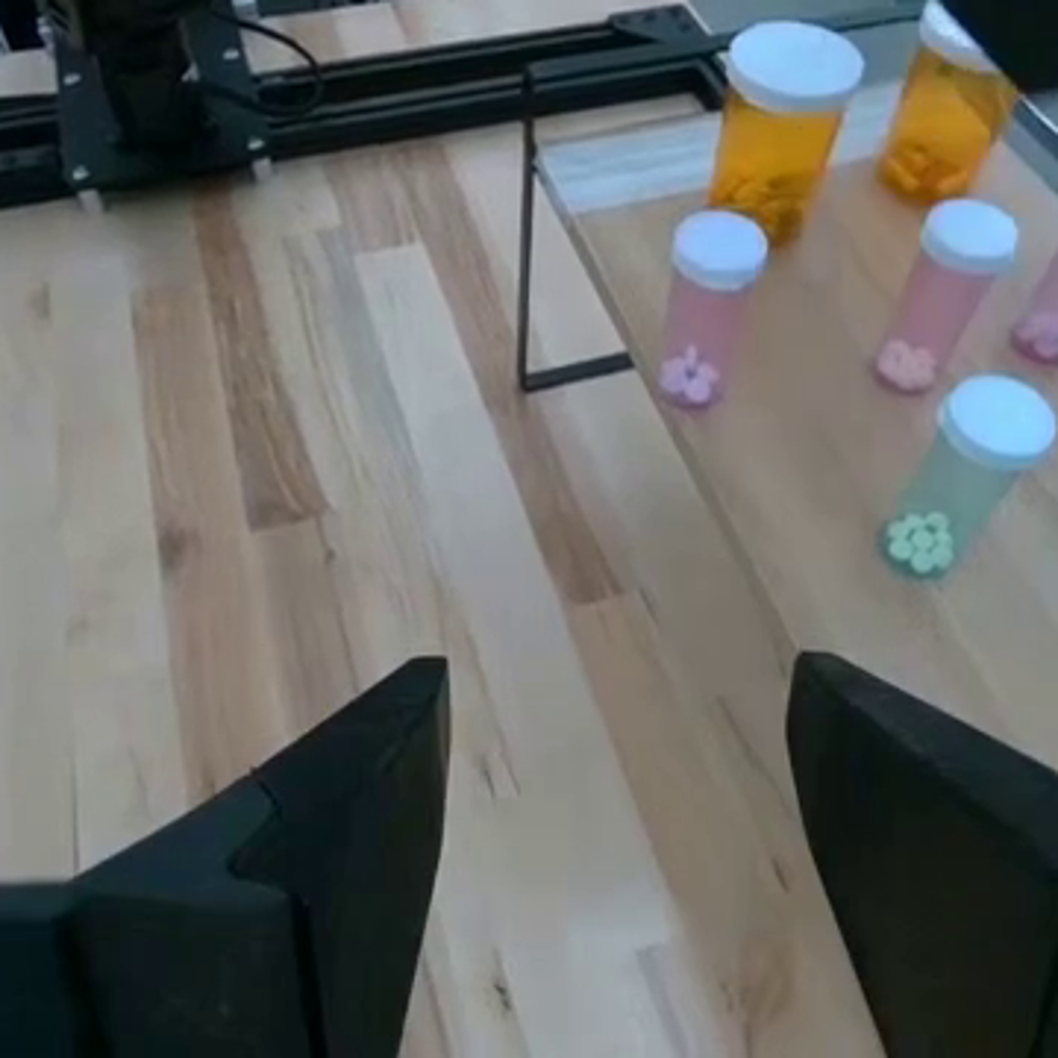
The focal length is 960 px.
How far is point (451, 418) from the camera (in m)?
0.505
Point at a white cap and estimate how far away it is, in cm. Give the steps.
Location: (797, 63)
Endpoints: (727, 67), (862, 67)
Size in pixels = 862 - 727 = 135 px
Physical size ~ 4.5 cm
Depth = focal length * physical size / size in pixels = 960 * 4.5 / 135 = 32.0 cm
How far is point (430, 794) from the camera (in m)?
0.093
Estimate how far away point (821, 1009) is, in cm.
35.0
